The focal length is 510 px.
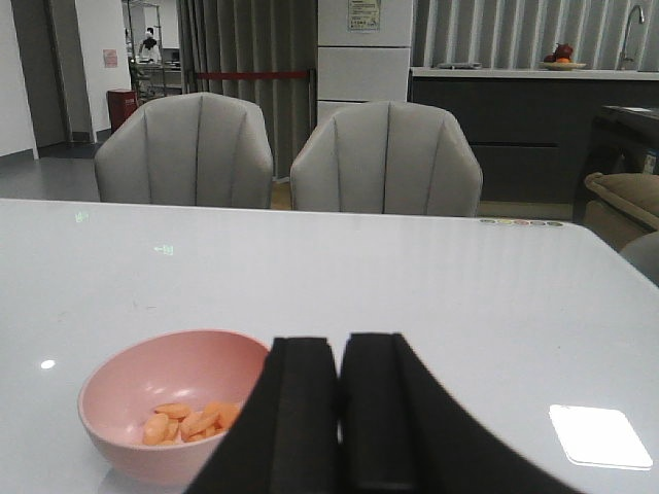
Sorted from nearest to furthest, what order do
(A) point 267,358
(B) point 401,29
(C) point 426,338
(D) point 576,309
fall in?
1. (A) point 267,358
2. (C) point 426,338
3. (D) point 576,309
4. (B) point 401,29

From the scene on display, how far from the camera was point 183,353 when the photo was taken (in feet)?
1.356

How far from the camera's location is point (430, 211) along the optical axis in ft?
4.251

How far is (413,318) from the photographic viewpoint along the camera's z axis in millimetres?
564

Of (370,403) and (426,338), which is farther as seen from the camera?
(426,338)

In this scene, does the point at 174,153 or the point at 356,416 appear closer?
the point at 356,416

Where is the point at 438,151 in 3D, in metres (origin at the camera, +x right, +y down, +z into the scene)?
(0.281, -0.210, 1.281)

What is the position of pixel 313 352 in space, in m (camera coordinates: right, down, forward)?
(-0.003, 0.024, 0.105)

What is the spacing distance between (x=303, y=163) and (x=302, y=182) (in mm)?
50

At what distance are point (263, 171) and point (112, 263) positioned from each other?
0.646 meters

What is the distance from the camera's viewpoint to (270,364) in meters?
0.099

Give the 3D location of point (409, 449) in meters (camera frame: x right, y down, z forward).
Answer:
(0.013, 0.034, 0.081)

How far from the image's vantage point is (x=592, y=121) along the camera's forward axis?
6.803 feet

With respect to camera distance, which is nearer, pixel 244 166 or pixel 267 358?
pixel 267 358

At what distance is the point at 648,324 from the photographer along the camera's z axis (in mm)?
563

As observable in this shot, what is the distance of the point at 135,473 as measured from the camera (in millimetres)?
308

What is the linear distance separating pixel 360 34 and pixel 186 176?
1.998m

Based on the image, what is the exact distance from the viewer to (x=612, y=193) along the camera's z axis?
148.5 centimetres

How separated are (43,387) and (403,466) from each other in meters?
0.451

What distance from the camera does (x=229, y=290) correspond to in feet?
2.037

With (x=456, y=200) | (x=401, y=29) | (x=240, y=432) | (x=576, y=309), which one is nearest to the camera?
(x=240, y=432)

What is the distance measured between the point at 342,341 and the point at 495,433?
17.1cm

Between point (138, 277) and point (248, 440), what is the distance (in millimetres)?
624
